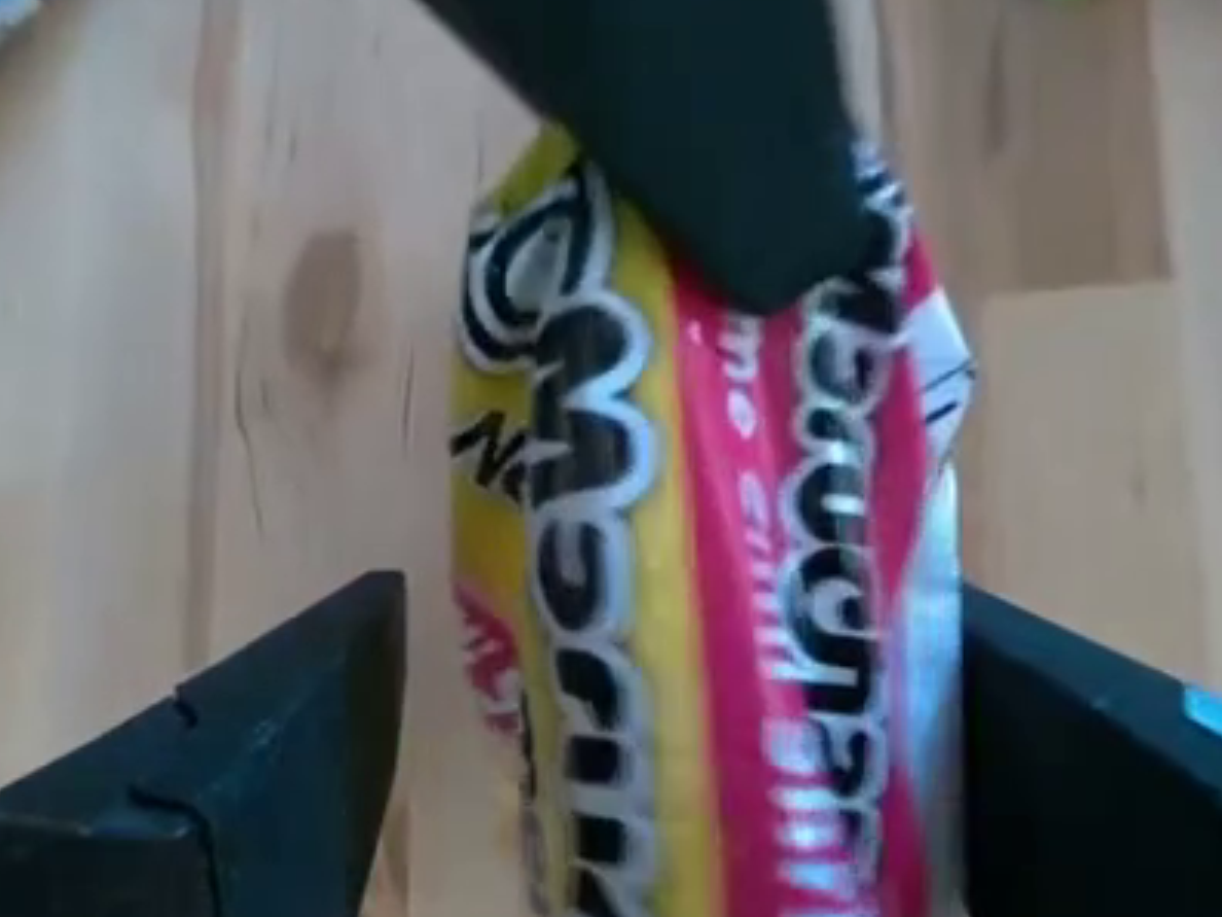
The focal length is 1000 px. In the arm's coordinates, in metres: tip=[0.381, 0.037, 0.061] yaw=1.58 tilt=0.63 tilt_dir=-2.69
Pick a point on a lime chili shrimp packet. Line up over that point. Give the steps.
Lime chili shrimp packet: at (711, 575)
Where the gripper would land: (658, 605)
Gap right in the picture ≈ 0.011 m
Gap up in the picture ≈ 0.001 m
Picture right, in the arm's axes = (cos(yaw), sin(yaw)) = (cos(1.58), sin(1.58)) = (-0.009, 1.000)
Picture up, in the arm's axes = (-sin(yaw), cos(yaw)) = (-1.000, -0.009)
Move = gap right * picture right + gap up * picture up = 0.011 * (-0.009, 1.000) + 0.001 * (-1.000, -0.009) = (-0.001, 0.011) m
New position = tip + move = (0.381, 0.037) + (-0.001, 0.011) = (0.380, 0.048) m
Distance to move = sqrt((-0.001)^2 + 0.011^2) = 0.011 m
Already lined up (within 0.02 m)? 0.011 < 0.02, so yes
